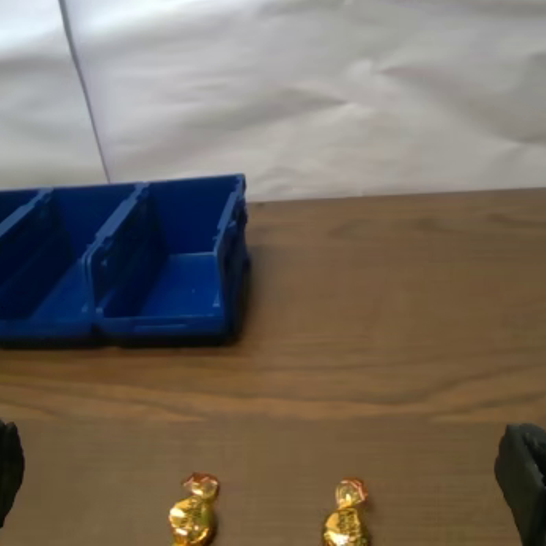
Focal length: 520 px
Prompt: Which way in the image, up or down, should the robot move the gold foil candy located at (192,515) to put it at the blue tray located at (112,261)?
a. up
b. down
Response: a. up

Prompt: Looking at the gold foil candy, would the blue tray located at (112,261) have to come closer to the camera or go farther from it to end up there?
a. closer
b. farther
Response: a. closer

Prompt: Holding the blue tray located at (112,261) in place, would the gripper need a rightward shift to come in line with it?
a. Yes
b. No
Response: b. No

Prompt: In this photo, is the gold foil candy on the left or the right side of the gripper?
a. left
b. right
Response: a. left

